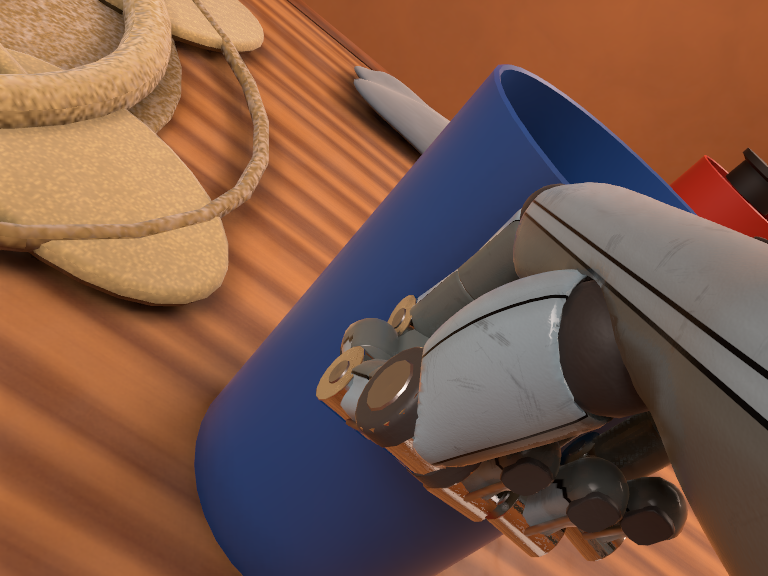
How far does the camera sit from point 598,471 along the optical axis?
13.8cm

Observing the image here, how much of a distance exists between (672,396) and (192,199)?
38.3cm

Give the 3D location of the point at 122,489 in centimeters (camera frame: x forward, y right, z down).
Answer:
(28.2, -11.9, 9.2)

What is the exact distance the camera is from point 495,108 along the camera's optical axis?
0.662 feet

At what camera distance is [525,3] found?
2411 millimetres

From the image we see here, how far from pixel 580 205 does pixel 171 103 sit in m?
0.446

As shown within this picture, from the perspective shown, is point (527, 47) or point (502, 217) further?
point (527, 47)

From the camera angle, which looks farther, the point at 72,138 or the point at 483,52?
the point at 483,52

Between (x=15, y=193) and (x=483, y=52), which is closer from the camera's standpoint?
(x=15, y=193)

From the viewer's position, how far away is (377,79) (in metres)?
0.791

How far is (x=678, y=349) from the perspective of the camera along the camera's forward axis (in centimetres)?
7.8

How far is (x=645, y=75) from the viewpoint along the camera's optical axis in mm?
2474

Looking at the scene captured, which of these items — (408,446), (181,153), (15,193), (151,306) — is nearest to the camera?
(408,446)

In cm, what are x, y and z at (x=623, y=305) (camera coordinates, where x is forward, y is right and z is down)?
(9.5, 3.7, 0.3)

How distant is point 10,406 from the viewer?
0.275m

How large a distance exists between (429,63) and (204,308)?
7.953 ft

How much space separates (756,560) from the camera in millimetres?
62

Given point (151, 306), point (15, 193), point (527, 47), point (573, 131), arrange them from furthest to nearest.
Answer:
point (527, 47), point (151, 306), point (15, 193), point (573, 131)

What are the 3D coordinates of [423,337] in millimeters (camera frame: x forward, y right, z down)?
(183, 12, 15)

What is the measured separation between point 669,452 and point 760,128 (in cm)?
292.5

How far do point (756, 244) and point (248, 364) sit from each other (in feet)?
0.833

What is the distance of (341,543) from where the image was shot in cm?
25.9

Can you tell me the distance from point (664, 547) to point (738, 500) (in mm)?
554
